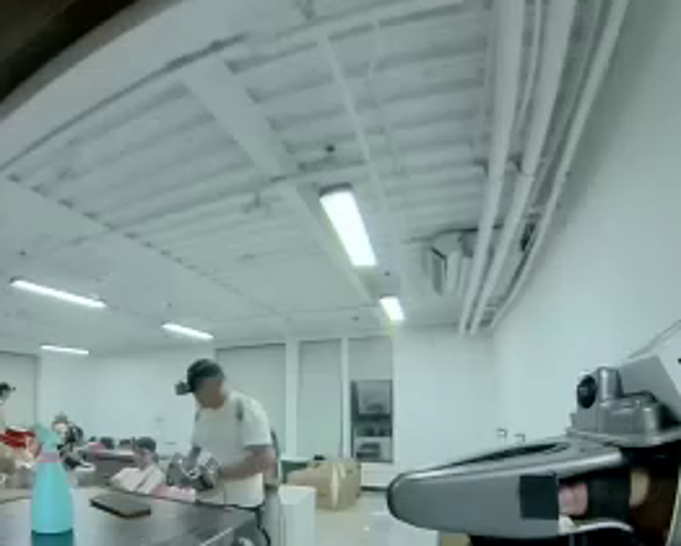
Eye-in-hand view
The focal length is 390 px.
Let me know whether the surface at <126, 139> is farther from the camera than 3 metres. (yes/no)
No

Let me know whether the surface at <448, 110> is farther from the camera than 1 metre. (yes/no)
Yes

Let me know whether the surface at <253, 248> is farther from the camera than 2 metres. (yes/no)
Yes

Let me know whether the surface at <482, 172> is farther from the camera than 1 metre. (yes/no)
Yes

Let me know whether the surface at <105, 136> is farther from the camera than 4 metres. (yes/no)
No

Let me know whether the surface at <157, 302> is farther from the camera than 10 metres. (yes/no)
No

